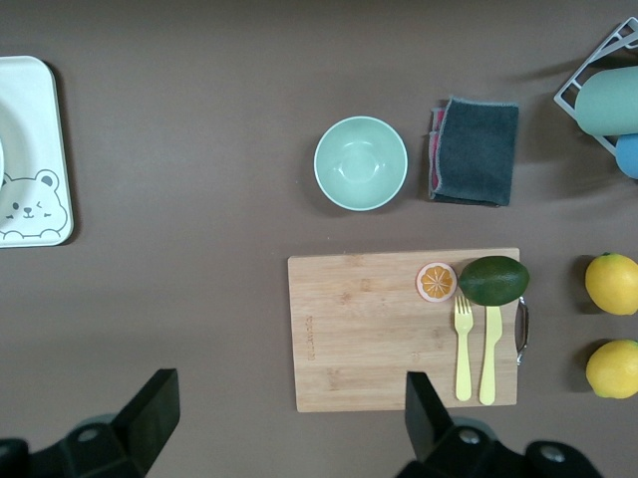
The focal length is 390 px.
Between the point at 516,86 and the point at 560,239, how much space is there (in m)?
0.228

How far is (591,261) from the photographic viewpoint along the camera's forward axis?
55.7 cm

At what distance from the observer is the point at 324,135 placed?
0.512 meters

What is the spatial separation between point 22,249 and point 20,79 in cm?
25.0

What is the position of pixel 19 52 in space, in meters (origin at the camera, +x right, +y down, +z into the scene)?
(-0.436, -0.272, 0.553)

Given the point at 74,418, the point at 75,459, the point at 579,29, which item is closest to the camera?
the point at 75,459

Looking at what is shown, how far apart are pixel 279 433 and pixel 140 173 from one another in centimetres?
45.2

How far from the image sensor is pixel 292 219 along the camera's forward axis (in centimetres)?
56.6

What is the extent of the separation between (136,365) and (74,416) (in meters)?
0.136

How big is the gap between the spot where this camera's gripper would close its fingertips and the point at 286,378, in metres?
0.457

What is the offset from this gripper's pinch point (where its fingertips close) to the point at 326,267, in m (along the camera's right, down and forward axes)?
(0.018, -0.021, 0.396)

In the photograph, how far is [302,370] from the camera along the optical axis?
579 millimetres

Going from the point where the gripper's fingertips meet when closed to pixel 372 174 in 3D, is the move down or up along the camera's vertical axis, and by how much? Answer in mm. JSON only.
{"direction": "up", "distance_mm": 153}

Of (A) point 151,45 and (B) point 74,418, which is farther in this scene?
(B) point 74,418

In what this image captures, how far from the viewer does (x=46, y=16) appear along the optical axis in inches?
21.50

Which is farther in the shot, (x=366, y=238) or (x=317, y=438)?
(x=317, y=438)

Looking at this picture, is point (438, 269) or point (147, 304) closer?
point (438, 269)

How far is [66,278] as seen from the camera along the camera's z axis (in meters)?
0.587

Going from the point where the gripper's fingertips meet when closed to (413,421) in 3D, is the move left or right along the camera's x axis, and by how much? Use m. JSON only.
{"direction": "right", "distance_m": 0.043}

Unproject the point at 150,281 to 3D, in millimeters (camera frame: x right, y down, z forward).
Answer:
(-260, 62, 583)

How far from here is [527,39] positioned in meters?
0.529

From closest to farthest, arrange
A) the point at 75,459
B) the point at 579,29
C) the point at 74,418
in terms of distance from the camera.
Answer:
the point at 75,459, the point at 579,29, the point at 74,418

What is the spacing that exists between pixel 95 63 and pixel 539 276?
0.717m

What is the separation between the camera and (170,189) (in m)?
0.567

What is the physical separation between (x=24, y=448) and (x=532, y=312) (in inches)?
23.91

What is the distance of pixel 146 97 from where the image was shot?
21.81 inches

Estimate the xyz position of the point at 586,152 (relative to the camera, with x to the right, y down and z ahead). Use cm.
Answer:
(37.6, -12.5, 54.2)
